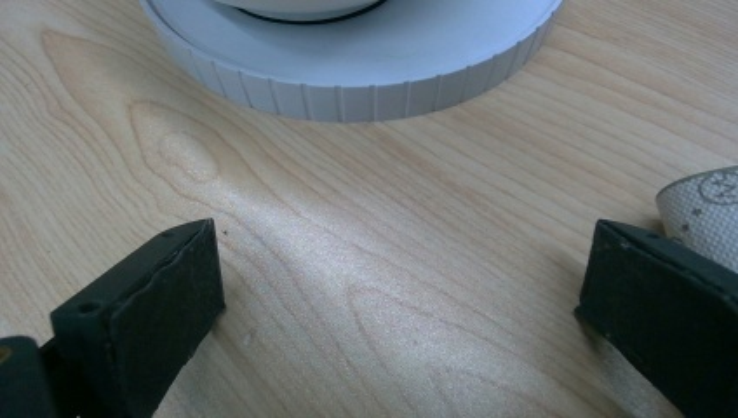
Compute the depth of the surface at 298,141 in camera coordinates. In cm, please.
11.9 cm
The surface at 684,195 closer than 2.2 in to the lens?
no
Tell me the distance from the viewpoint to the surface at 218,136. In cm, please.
12.0 cm
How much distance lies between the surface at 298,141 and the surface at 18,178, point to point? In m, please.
0.085 m
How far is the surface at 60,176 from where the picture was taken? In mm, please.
114 mm
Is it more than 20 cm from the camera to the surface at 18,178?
no
